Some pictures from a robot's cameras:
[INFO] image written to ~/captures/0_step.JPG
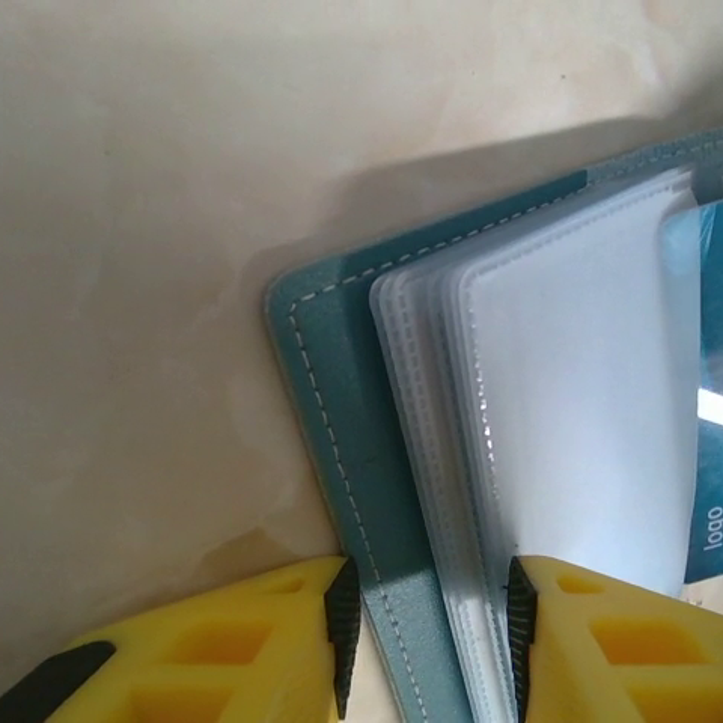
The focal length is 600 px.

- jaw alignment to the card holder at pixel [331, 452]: left: 14mm and up: 24mm
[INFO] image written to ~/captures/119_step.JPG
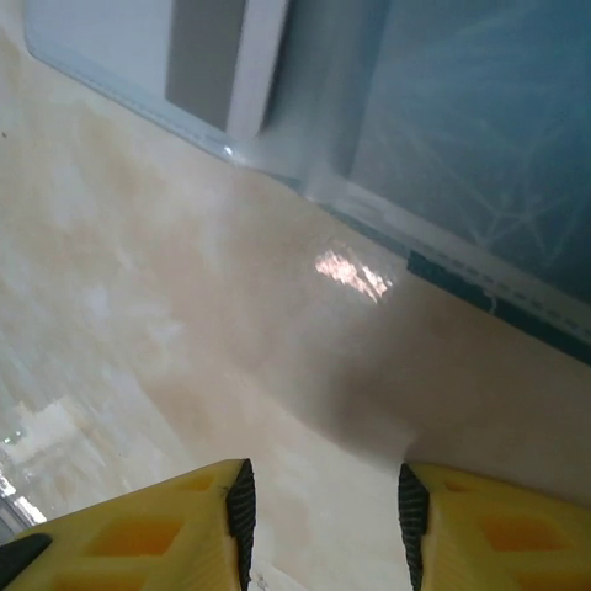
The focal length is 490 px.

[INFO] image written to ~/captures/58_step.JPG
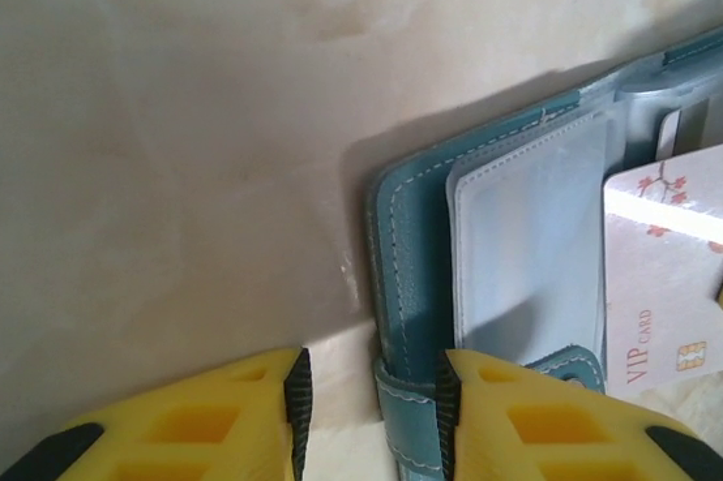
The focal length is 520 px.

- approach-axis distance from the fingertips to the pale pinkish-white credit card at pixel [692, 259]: 46mm
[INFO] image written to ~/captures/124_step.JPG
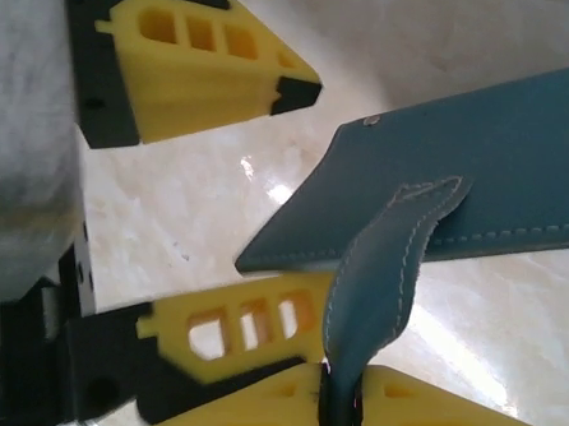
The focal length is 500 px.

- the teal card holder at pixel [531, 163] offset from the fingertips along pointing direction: 39mm
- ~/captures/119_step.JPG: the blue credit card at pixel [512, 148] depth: 60mm
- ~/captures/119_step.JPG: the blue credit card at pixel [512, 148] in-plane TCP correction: right: 22mm and up: 63mm
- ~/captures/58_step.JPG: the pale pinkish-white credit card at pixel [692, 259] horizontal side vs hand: right
